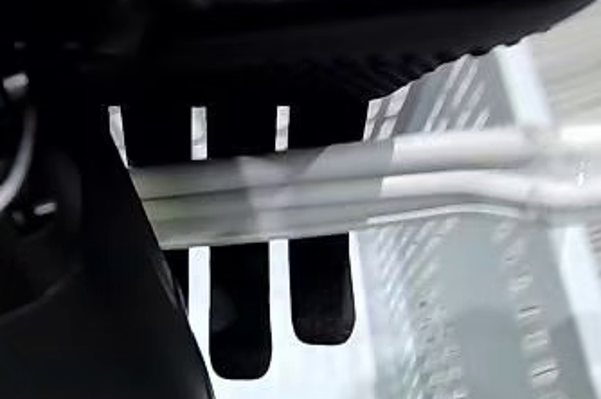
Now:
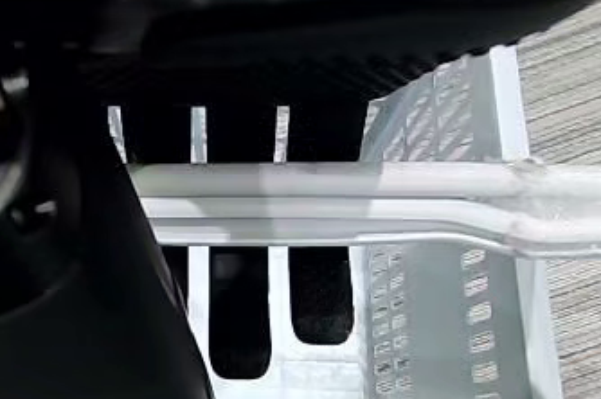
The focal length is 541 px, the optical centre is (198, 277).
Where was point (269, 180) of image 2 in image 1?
moved
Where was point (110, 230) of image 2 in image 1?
on the gripper
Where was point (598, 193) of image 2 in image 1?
moved
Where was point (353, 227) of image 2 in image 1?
moved
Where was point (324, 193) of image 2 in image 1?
moved
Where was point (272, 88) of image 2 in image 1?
on the gripper
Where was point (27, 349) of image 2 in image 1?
on the gripper
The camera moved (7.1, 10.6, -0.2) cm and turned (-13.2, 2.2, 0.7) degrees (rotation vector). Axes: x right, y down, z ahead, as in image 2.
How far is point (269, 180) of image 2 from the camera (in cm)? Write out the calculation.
Match in image 1: it moved, so can't triangulate
Depth ≈ 10.0 cm
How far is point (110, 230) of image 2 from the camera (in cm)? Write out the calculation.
Match in image 1: it moves with the camera, so can't triangulate
Depth ≈ 6.3 cm
